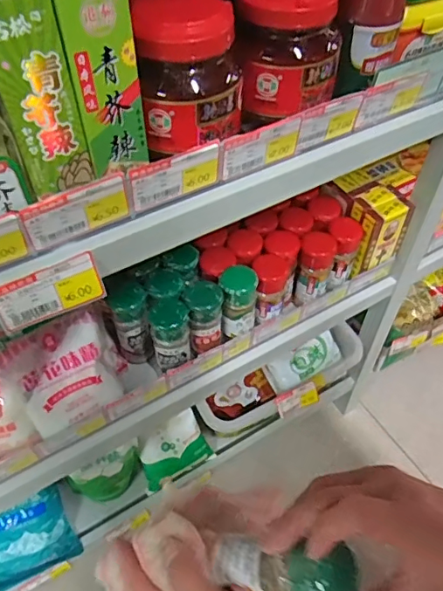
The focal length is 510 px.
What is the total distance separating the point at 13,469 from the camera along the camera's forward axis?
512 mm

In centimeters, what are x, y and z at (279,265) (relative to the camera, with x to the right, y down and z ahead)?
(6.4, -3.3, 57.0)

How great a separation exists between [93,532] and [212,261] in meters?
0.46

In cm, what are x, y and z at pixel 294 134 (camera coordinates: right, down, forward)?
(5.5, -12.3, 38.8)

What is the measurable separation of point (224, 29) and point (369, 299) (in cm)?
45.7

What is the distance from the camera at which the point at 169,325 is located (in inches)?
20.08

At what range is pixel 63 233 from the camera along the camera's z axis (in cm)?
33.7

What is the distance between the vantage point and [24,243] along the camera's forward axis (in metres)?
0.32

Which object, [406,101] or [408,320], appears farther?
[408,320]

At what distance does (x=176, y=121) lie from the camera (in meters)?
0.34

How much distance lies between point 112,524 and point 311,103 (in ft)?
2.15

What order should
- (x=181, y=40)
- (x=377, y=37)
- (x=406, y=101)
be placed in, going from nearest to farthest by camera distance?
1. (x=181, y=40)
2. (x=377, y=37)
3. (x=406, y=101)

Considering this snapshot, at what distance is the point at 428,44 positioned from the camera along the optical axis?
1.457ft

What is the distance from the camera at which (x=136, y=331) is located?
1.834ft

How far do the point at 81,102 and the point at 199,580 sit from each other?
0.946 feet

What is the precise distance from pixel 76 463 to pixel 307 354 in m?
0.41

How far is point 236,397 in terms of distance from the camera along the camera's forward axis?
803mm

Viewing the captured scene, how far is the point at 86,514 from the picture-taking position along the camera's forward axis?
0.76 metres

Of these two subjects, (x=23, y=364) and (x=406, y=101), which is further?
(x=23, y=364)

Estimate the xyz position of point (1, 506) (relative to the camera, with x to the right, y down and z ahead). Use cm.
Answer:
(-22.6, 21.6, 52.9)

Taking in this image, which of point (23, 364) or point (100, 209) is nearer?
point (100, 209)

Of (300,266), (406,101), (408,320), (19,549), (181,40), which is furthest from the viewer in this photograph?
(408,320)

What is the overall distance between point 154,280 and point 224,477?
458mm
